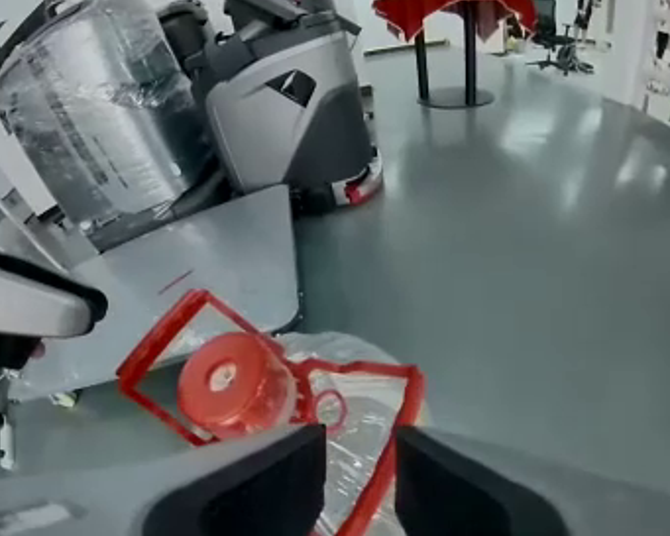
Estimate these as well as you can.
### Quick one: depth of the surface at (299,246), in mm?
~1096 mm

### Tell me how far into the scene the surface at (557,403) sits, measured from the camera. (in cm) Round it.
~50 cm

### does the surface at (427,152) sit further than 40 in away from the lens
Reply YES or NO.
YES

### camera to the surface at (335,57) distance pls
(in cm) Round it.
~81 cm

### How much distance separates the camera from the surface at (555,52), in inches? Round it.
~127 in

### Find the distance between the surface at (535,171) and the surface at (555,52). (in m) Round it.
~4.24 m

